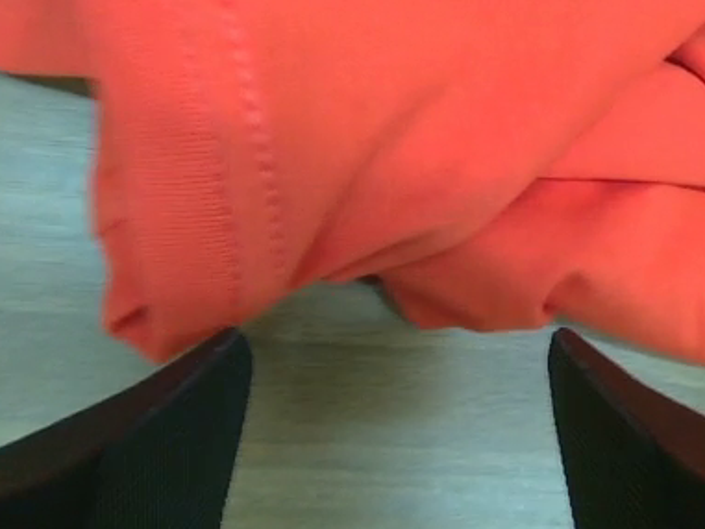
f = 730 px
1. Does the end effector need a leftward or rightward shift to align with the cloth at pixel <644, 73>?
right
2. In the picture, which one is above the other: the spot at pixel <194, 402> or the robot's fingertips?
the robot's fingertips
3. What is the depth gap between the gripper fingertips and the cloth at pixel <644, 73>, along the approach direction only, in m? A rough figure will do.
0.06 m
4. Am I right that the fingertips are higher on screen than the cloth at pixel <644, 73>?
no
